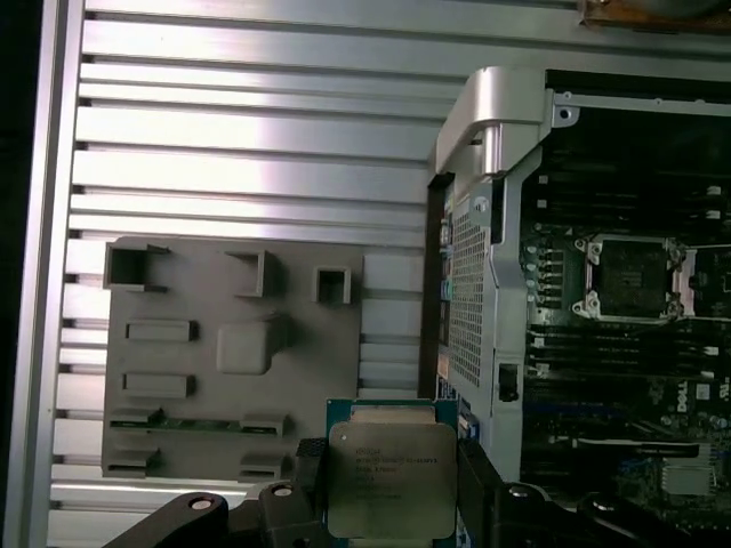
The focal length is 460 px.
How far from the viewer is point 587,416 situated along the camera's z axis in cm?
36.3

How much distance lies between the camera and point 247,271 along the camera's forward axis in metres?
0.40

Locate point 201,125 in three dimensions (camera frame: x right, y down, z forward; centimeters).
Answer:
(-14.6, -13.9, 40.7)

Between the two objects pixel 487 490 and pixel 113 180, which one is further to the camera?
pixel 113 180

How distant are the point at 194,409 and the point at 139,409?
4.5 cm

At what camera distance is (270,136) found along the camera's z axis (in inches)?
16.07

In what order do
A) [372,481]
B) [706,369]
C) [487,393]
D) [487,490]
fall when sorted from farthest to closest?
[706,369] → [487,393] → [372,481] → [487,490]

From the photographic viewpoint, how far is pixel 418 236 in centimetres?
40.8

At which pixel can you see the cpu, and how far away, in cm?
[390,480], 14.8 cm

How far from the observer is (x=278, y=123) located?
1.341 ft

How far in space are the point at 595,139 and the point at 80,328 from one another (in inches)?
17.59

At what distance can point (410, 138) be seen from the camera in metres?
0.41

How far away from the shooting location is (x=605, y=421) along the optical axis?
35.1cm

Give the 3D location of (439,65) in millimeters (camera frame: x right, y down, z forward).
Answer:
(70, -195, 413)

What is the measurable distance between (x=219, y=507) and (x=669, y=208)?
42.9 cm

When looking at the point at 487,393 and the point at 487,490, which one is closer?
the point at 487,490

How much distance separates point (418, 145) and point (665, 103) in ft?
0.67

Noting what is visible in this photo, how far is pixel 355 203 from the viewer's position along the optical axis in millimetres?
408
